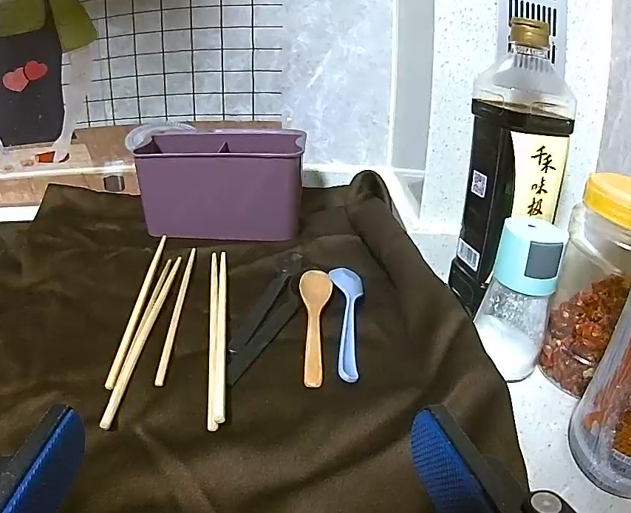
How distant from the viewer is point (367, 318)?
378mm

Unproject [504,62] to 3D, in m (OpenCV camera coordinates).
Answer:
(0.166, -0.165, 0.342)

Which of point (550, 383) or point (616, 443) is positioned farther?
point (550, 383)

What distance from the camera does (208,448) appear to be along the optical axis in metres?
0.248

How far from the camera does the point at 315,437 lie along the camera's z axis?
262 millimetres

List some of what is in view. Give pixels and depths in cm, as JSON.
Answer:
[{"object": "soy sauce bottle", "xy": [510, 160], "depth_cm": 32.9}, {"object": "chili jar", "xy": [598, 286], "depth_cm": 30.3}, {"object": "wooden spoon", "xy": [314, 323], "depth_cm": 36.3}, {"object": "purple divided holder", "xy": [218, 186], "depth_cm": 47.3}, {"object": "brown cloth", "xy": [251, 508], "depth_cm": 21.4}, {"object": "small shaker", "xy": [521, 293], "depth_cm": 29.8}]

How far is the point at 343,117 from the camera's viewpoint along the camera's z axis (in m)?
0.593

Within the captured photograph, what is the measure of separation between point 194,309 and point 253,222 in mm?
145

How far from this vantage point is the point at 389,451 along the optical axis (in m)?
0.248

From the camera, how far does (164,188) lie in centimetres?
47.8

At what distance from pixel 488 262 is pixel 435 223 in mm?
93

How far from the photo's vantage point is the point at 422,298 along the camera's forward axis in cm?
35.8

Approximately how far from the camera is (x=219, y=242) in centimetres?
49.9

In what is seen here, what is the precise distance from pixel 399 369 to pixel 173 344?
0.566ft

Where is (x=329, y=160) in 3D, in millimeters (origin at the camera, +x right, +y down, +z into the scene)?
(21, -132, 620)

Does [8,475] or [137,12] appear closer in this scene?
[8,475]

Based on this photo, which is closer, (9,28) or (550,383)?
(550,383)

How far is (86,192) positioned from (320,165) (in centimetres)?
33.1
